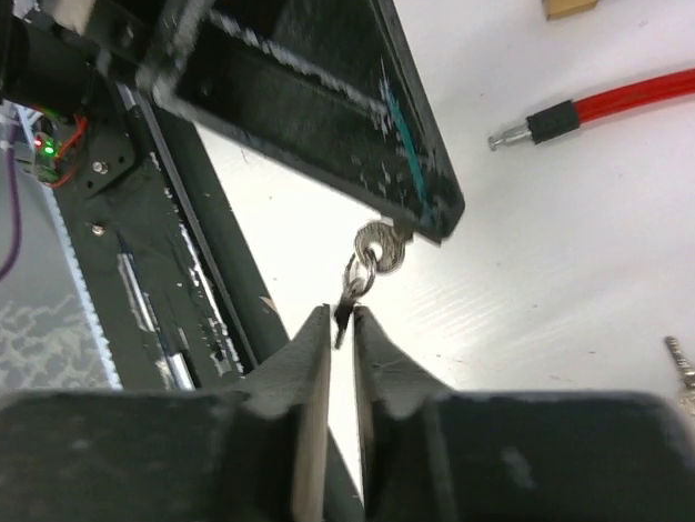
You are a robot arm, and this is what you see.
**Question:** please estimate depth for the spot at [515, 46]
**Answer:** approximately 10.3 inches

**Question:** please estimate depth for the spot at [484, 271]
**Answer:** approximately 10.4 inches

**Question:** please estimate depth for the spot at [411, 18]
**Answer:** approximately 11.2 inches

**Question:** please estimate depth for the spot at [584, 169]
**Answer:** approximately 9.7 inches

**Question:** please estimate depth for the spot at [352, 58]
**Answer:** approximately 4.2 inches

